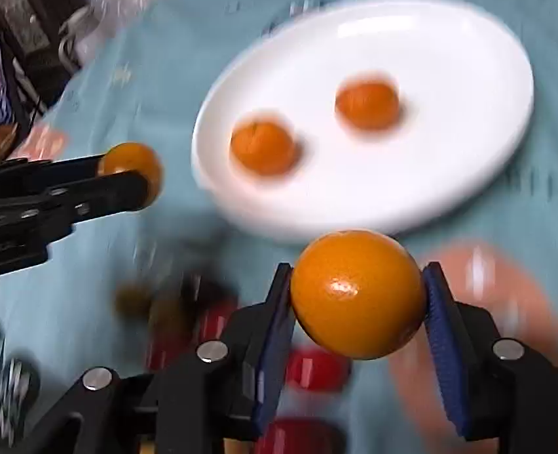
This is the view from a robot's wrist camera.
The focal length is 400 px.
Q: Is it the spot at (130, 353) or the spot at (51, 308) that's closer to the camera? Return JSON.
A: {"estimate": "spot at (130, 353)"}
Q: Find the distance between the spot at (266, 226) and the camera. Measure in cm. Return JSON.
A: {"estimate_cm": 23.1}
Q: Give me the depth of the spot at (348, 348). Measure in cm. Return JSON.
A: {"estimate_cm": 10.4}
